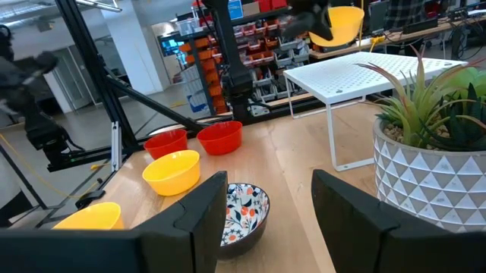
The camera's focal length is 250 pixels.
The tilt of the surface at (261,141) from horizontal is 0 deg.
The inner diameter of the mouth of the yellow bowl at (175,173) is 11.1 cm.
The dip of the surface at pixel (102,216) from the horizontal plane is 65 deg.
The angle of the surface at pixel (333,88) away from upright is 90 deg.
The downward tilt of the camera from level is 22 deg.
